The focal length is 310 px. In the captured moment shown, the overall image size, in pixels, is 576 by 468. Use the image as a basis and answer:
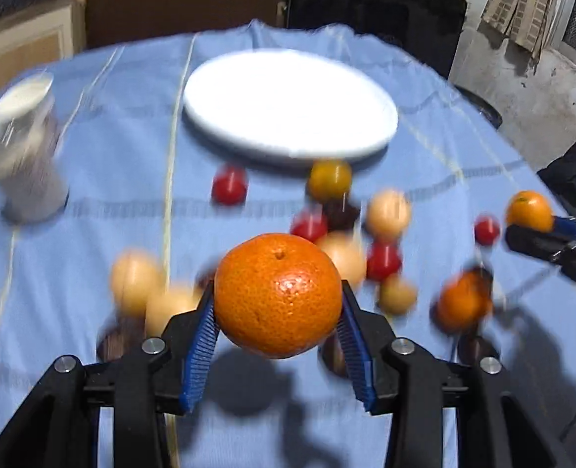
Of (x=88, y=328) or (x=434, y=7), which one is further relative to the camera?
(x=434, y=7)

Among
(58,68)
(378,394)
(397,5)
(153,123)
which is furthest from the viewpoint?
(397,5)

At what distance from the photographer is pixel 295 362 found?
18.5cm

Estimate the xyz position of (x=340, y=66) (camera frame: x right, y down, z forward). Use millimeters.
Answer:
(80, -244, 394)

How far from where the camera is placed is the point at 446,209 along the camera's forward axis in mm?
284

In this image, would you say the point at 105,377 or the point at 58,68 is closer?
the point at 105,377

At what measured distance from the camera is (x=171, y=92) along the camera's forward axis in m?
0.354

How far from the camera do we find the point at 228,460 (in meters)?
0.140

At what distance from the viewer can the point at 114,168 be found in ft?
0.848

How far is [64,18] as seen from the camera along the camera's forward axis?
2.335ft

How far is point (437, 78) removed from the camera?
0.482 m

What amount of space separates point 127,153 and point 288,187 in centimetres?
16.9

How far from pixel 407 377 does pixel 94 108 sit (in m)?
0.427

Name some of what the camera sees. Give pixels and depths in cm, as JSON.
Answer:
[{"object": "white plate", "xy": [289, 106], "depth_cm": 35.5}, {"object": "table", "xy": [34, 358], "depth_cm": 14.5}]

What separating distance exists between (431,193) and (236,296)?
0.271 meters

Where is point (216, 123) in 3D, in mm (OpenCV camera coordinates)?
(-66, -101, 262)

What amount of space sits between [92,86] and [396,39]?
1.356m

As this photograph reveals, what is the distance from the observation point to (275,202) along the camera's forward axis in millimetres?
260
